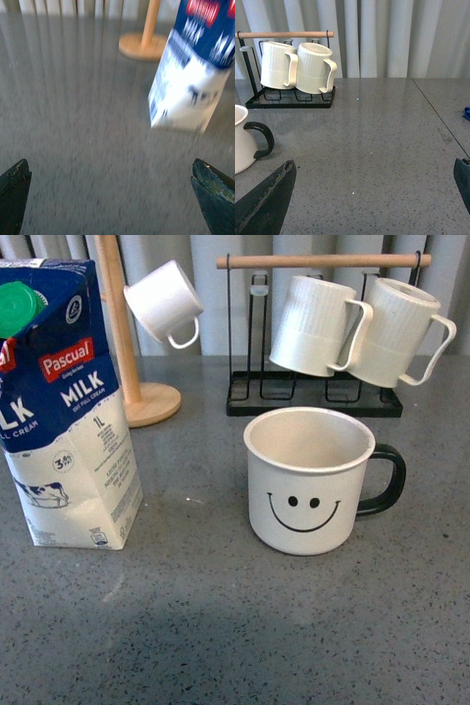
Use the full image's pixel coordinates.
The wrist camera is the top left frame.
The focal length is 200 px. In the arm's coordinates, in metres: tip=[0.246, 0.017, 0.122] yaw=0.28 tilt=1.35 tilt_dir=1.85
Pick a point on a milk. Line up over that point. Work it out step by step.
Milk: pixel (198, 68)
Going straight down, the gripper lands at: (96, 232)
Gap right in the image ≈ 0.100 m
Gap up in the image ≈ 0.118 m
Image right, in the arm's axes = (cos(yaw), sin(yaw)) = (cos(0.28), sin(0.28)) = (0.961, 0.276)
Image up, in the arm's axes = (-sin(yaw), cos(yaw)) = (-0.276, 0.961)
Move = gap right × image right + gap up × image up = 0.100 × (0.961, 0.276) + 0.118 × (-0.276, 0.961) = (0.064, 0.141) m
Goal = tip + move = (0.246, 0.017) + (0.064, 0.141) = (0.310, 0.158) m
Length of the move = √(0.064² + 0.141²) = 0.155 m
Lined up to begin with (within 0.02 m)? 0.155 ≥ 0.02, so no
